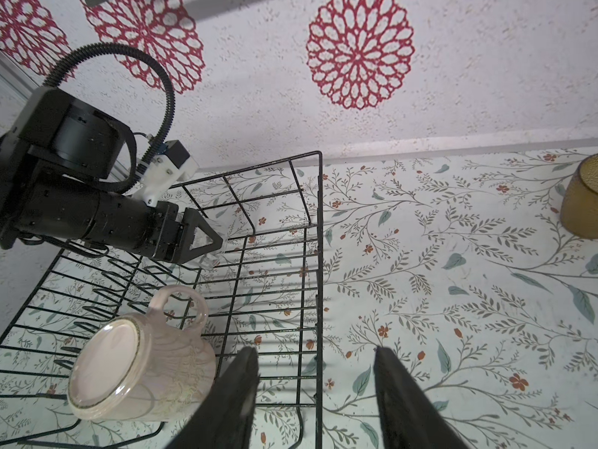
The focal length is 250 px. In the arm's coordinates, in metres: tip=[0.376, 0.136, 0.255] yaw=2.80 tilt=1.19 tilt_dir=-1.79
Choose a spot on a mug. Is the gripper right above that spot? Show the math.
Mug: pixel (142, 370)
Going straight down, the gripper lands at: (378, 415)
Error right in the image ≈ -0.193 m
Error up in the image ≈ 0.028 m
Image right, in the arm's axes = (cos(yaw), sin(yaw)) = (cos(2.80), sin(2.80)) = (-0.942, 0.335)
Image up, in the arm's axes = (-sin(yaw), cos(yaw)) = (-0.335, -0.942)
Move = error right × image right + error up × image up = -0.193 × (-0.942, 0.335) + 0.028 × (-0.335, -0.942) = (0.172, -0.091) m
Target = tip + move = (0.376, 0.136) + (0.172, -0.091) = (0.548, 0.045) m
Length of the move = √(0.172² + (-0.091)²) = 0.195 m
Lined up (within 0.02 m)? 0.195 ≥ 0.02, so no
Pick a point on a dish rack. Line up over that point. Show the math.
Dish rack: pixel (262, 290)
Going straight down, the gripper lands at: (378, 415)
Error right in the image ≈ -0.155 m
Error up in the image ≈ 0.154 m
Image right, in the arm's axes = (cos(yaw), sin(yaw)) = (cos(2.80), sin(2.80)) = (-0.942, 0.335)
Image up, in the arm's axes = (-sin(yaw), cos(yaw)) = (-0.335, -0.942)
Move = error right × image right + error up × image up = -0.155 × (-0.942, 0.335) + 0.154 × (-0.335, -0.942) = (0.094, -0.197) m
Target = tip + move = (0.376, 0.136) + (0.094, -0.197) = (0.470, -0.061) m
Length of the move = √(0.094² + (-0.197)²) = 0.218 m
Lined up before moving (within 0.02 m)? 0.218 ≥ 0.02, so no
